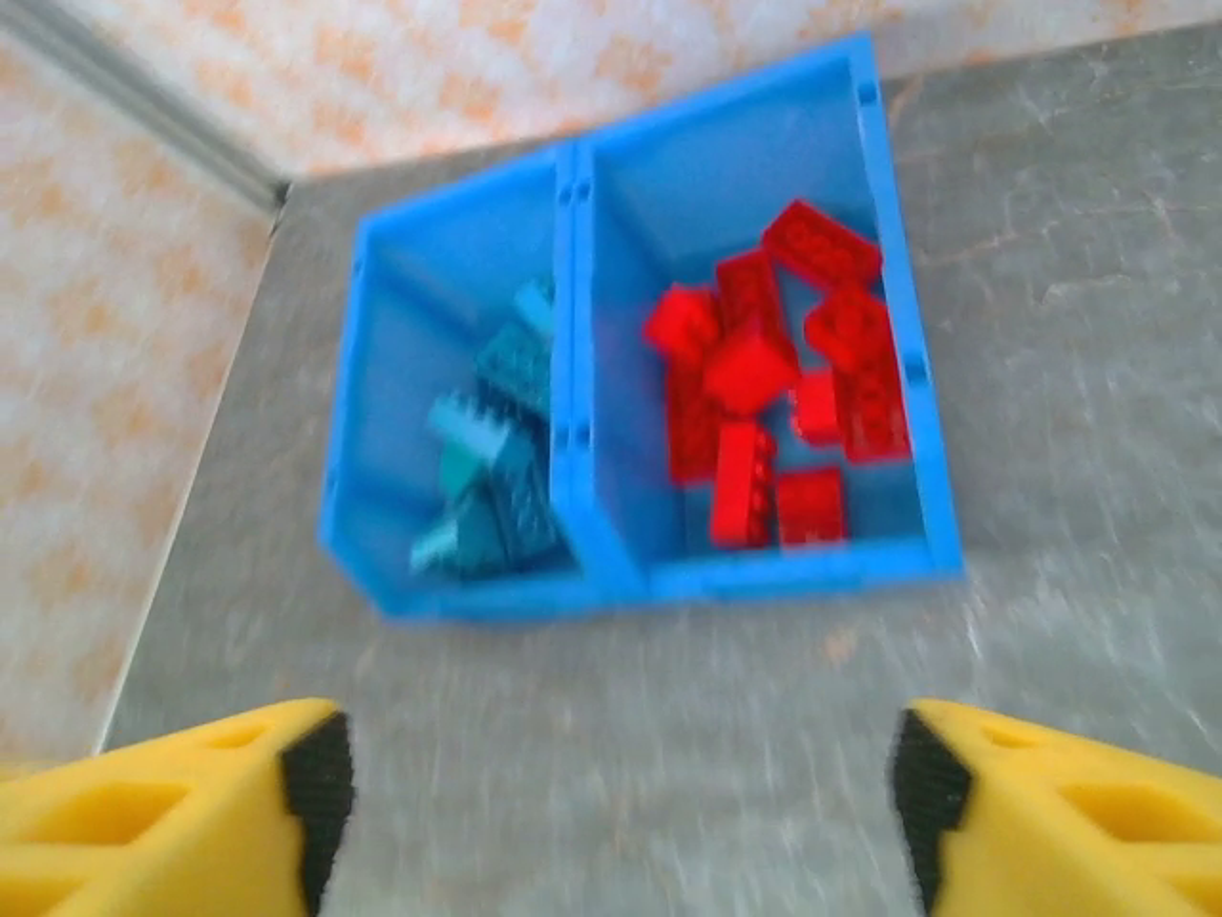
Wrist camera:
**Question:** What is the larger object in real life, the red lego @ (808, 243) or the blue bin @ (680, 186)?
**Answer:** blue bin

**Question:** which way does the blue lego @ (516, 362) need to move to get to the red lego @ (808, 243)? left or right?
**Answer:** right

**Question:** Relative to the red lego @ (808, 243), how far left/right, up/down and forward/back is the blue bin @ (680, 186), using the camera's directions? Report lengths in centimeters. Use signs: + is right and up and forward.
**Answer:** [-7.2, +3.1, -0.3]

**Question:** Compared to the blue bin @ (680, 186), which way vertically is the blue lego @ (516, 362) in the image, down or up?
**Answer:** down

